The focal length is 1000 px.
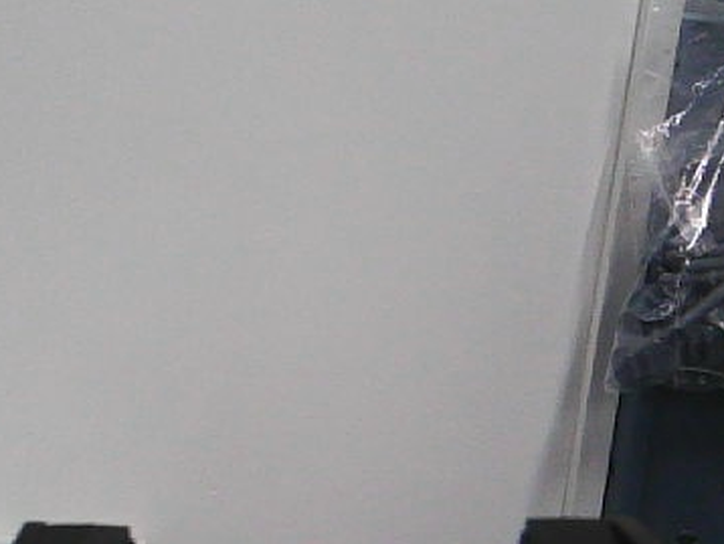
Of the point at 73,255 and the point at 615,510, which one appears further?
the point at 615,510

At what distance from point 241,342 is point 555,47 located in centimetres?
30.3

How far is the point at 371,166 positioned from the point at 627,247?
0.634 feet

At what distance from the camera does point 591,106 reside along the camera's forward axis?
0.719m

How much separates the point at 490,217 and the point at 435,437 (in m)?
0.169

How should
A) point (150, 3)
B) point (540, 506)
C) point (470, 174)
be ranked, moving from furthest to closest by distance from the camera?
point (540, 506) → point (470, 174) → point (150, 3)

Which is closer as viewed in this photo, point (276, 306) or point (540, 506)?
point (276, 306)

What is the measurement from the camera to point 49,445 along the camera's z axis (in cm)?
71.4

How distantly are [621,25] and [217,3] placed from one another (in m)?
0.279

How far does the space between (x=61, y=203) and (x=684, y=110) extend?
0.428 metres

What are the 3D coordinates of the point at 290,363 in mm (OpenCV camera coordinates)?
(-53, 67, 724)

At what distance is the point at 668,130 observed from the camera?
0.684m

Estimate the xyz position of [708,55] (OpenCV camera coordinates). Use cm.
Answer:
(23.2, -14.5, 69.2)

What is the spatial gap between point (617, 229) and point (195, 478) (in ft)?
1.172

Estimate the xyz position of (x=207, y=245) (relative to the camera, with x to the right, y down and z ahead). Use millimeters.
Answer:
(-109, -18, 703)

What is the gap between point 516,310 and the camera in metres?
0.737

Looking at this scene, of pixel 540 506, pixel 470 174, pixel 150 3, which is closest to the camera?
pixel 150 3

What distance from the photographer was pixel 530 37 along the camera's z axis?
70.6cm

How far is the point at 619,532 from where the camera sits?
0.362 feet

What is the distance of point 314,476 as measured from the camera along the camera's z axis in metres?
0.740

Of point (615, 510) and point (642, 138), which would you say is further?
point (615, 510)

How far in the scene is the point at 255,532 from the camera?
2.437 feet

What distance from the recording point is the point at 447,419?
0.745 metres
